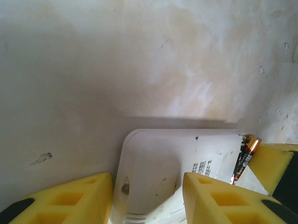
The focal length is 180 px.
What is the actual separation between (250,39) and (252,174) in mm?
159

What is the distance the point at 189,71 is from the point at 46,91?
76 millimetres

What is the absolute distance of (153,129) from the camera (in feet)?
0.333

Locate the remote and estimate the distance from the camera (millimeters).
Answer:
(158, 154), 84 millimeters

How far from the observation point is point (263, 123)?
19.6cm

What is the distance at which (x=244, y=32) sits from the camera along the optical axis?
5.17 inches

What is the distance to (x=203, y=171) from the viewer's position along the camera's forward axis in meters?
0.109

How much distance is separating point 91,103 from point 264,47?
0.156 metres

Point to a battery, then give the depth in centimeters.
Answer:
[245, 156], 14.3 centimeters

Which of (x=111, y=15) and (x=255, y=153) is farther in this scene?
(x=255, y=153)

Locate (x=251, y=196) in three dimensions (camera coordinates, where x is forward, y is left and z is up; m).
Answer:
(0.066, -0.039, -0.030)

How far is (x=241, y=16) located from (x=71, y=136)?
5.20 inches

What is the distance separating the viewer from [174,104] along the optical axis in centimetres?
10.7

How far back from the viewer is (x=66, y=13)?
0.207ft

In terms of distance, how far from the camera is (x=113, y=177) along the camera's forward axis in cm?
9.4

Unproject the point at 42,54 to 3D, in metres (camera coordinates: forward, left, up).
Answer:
(0.062, 0.035, 0.020)

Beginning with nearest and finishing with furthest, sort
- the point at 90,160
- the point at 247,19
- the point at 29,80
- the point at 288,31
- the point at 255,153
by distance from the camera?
the point at 29,80
the point at 90,160
the point at 247,19
the point at 255,153
the point at 288,31

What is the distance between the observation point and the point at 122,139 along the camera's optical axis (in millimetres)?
90

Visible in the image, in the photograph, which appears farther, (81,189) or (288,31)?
(288,31)
